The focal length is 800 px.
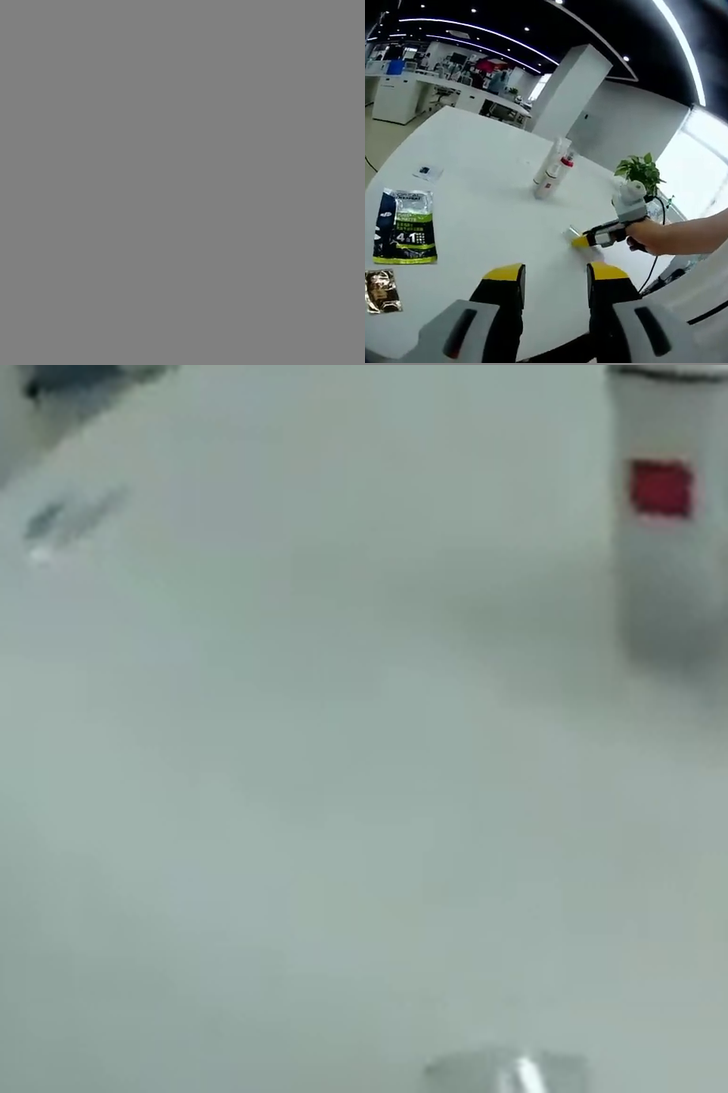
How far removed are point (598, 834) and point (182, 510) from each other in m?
0.256

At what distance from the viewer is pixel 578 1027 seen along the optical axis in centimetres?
13.7

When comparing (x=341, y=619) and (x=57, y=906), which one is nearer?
(x=57, y=906)

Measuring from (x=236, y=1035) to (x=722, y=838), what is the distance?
114 millimetres

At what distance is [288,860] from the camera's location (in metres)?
0.185

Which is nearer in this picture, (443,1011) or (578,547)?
(443,1011)

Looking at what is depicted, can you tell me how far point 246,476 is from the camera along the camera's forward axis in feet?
1.156

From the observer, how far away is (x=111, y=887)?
19.6 centimetres

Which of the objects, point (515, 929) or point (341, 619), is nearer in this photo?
point (515, 929)

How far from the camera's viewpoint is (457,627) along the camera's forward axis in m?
0.230

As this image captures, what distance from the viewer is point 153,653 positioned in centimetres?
26.6

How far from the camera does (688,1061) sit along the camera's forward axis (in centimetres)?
12.6

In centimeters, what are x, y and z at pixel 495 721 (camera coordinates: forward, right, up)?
(20.0, 3.3, 0.2)

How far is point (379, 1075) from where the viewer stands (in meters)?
0.142

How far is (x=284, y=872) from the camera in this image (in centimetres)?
18.3

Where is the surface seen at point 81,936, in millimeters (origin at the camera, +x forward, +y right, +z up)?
(188, -74, -49)

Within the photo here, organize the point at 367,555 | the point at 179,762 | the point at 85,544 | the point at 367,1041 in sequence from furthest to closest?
1. the point at 85,544
2. the point at 367,555
3. the point at 179,762
4. the point at 367,1041

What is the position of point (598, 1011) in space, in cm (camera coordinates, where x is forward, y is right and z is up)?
(13.8, 4.4, -5.3)

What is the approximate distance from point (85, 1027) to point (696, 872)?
0.143 m

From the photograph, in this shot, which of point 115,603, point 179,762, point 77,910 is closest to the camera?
point 77,910

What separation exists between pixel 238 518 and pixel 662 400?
20.3 centimetres

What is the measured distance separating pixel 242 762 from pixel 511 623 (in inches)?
3.34

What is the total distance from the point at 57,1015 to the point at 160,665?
0.124 metres
